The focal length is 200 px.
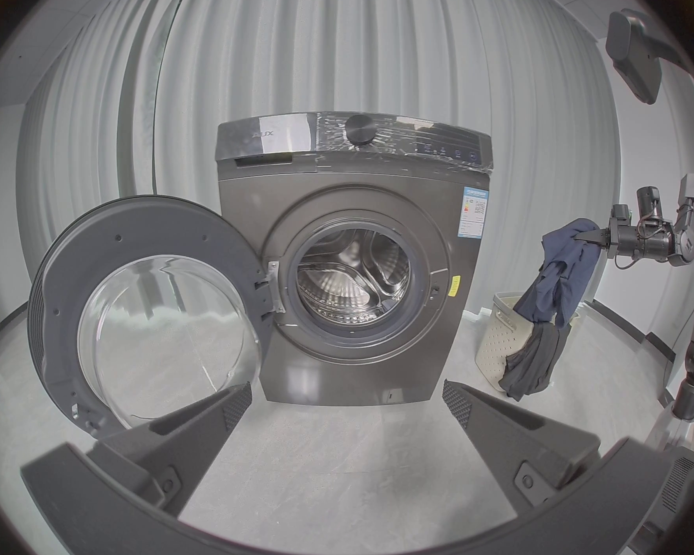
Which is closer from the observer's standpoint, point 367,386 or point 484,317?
point 367,386

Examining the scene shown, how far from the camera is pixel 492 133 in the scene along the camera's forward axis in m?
0.753

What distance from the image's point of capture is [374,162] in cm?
35.4

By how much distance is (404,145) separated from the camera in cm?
33.9

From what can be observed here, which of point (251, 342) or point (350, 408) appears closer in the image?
point (251, 342)

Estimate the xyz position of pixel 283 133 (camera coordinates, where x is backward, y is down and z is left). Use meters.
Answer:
(-0.326, -0.273, 0.118)

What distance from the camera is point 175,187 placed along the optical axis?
794mm

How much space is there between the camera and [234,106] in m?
0.688

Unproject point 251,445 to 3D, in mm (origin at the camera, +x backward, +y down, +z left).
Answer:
(-475, 518, 293)

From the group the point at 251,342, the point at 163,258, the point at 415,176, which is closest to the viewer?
the point at 163,258

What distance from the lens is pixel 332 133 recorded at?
331 mm

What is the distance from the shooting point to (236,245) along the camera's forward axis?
13.01 inches

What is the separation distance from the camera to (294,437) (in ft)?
1.709

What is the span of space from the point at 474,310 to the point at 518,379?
70.1cm

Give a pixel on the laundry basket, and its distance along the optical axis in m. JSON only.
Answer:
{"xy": [504, 340], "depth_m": 0.632}

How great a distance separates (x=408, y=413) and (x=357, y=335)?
0.379 m

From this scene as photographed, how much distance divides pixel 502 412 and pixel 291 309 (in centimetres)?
47.0

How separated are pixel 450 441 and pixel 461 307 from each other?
45.2 centimetres
